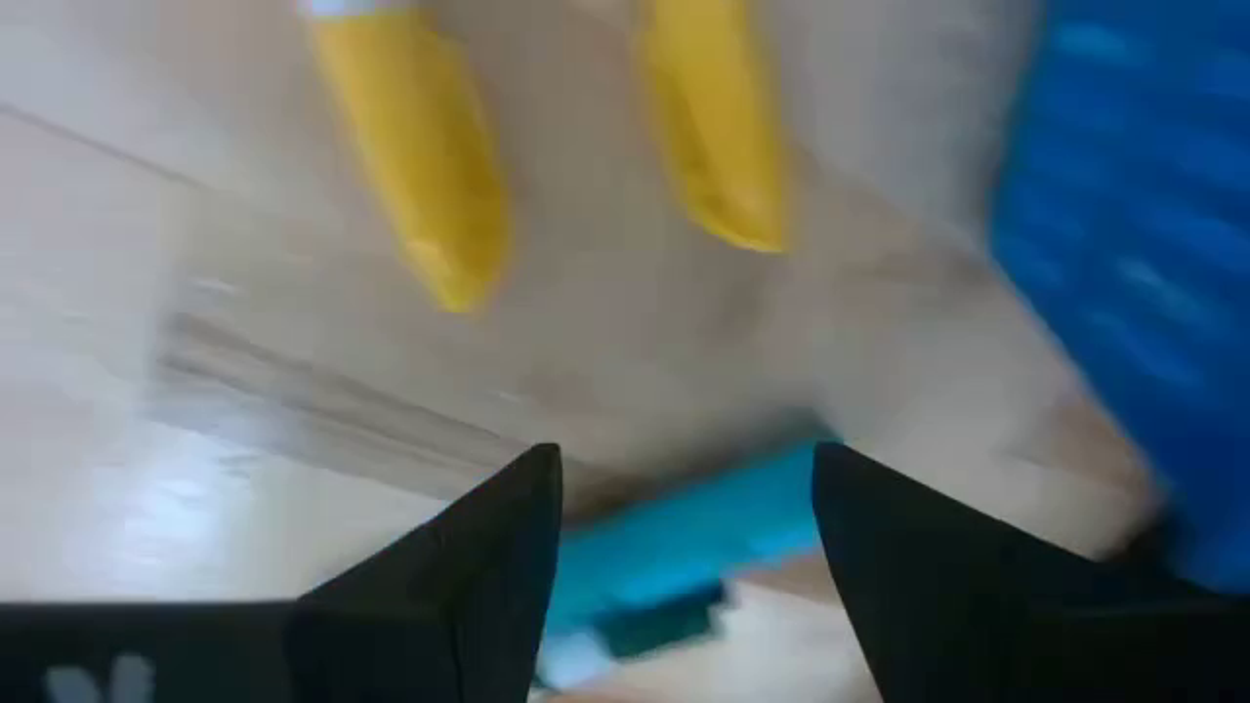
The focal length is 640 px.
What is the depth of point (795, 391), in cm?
12.8
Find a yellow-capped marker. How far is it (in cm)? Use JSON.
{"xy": [393, 67], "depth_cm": 7.7}
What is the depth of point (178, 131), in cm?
8.6
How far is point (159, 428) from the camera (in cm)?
11.1
